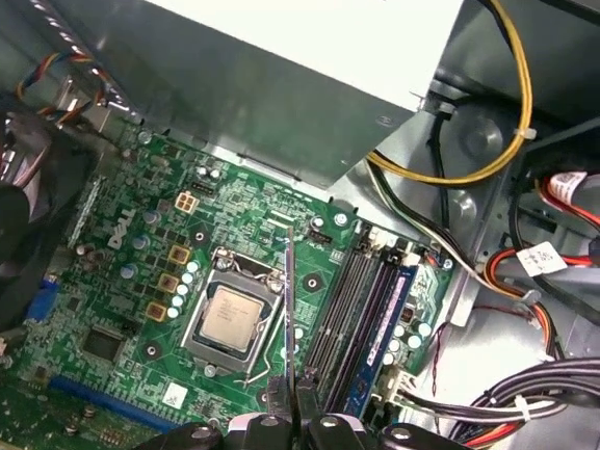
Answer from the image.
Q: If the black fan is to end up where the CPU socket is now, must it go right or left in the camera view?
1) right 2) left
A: 1)
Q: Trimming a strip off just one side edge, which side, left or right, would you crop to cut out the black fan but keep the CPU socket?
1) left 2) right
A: 1)
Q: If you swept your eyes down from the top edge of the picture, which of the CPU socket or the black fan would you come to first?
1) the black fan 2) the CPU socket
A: 1)
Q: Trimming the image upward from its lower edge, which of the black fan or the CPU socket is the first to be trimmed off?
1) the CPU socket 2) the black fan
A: 1)
